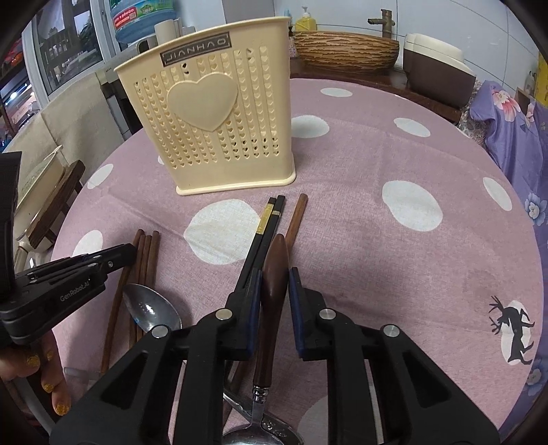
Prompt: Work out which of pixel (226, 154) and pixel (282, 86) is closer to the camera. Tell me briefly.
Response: Going with pixel (282, 86).

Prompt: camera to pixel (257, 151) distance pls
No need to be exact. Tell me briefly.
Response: Estimated at 18 cm.

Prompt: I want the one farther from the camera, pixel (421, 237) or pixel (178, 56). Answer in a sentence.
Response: Pixel (421, 237), it's more distant.

